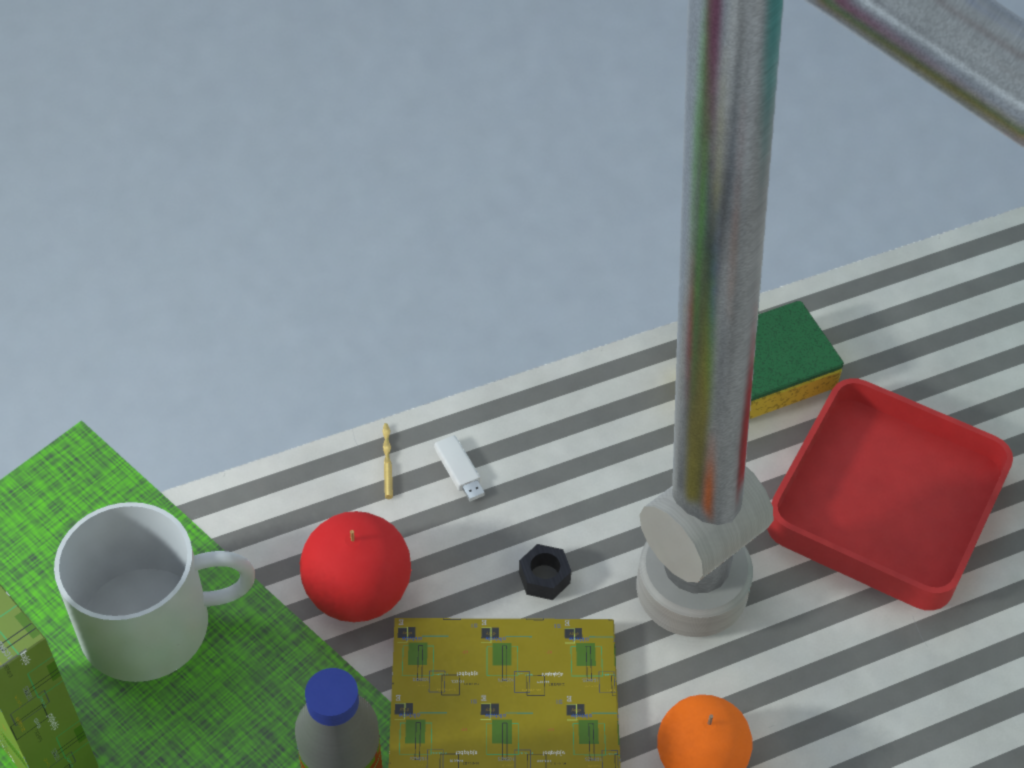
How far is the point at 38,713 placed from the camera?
1.024 meters

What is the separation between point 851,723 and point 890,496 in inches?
7.23

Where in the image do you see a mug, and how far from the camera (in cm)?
[134, 578], 119.8 cm

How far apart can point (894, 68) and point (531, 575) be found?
6.274ft

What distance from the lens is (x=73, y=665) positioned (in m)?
1.162

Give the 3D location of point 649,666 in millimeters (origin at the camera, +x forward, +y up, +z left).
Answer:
(1170, -191, -93)

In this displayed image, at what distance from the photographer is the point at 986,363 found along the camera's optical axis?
1.329 meters

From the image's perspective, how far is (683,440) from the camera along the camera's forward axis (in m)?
1.049

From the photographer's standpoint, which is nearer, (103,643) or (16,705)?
(16,705)

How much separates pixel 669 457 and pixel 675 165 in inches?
59.99

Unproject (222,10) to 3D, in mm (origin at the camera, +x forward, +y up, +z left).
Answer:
(2931, 631, 489)

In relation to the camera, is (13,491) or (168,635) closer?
(168,635)

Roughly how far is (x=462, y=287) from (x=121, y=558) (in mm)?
1431

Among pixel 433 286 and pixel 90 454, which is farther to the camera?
pixel 433 286

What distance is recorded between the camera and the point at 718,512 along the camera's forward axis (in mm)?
1089

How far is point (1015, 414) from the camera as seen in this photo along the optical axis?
4.267ft

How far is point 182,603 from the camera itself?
3.659ft

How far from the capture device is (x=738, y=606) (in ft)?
3.833
